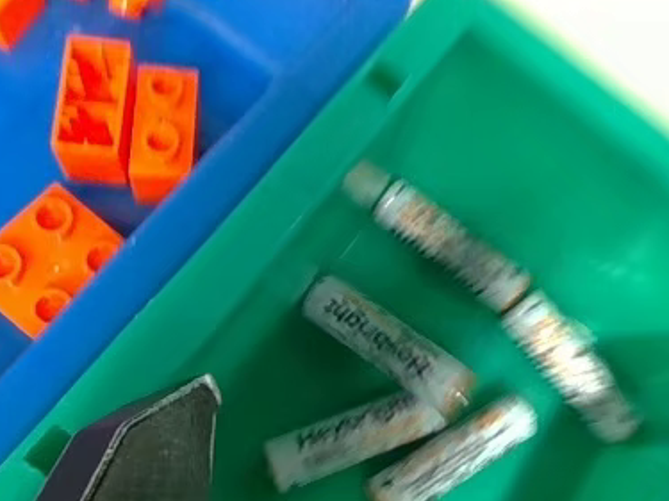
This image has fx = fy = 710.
Estimate the camera's range to point (79, 409). Measure in cm.
Answer:
Approximately 11.6 cm
Say which is nearer to the lens: point (31, 469) or point (123, 31).
Answer:
Point (31, 469)
Please tell me whether point (47, 423) or point (297, 77) is farther from the camera.
Answer:
Point (297, 77)
